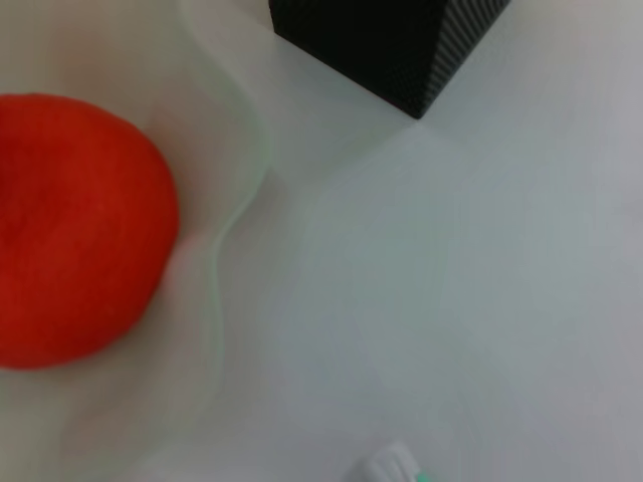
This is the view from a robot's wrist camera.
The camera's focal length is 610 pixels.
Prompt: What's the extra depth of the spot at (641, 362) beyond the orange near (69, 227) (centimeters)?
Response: 3.1 cm.

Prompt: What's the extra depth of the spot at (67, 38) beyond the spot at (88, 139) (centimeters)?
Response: 3.7 cm.

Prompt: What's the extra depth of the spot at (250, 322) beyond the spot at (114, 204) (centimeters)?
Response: 3.7 cm.

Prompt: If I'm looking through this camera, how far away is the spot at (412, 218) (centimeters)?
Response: 22.4 cm.

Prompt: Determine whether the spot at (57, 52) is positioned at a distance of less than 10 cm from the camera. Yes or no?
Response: No.

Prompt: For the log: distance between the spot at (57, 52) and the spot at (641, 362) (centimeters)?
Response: 23.1 cm.

